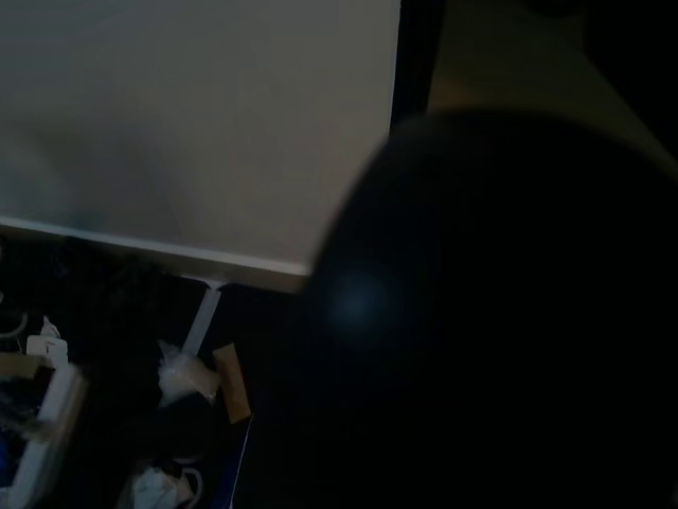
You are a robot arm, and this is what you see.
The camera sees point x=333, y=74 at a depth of 0.343 m.
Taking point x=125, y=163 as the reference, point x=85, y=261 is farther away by 0.186 m.
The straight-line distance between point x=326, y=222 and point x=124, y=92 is 0.261 m.
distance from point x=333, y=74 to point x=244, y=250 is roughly 0.389 m
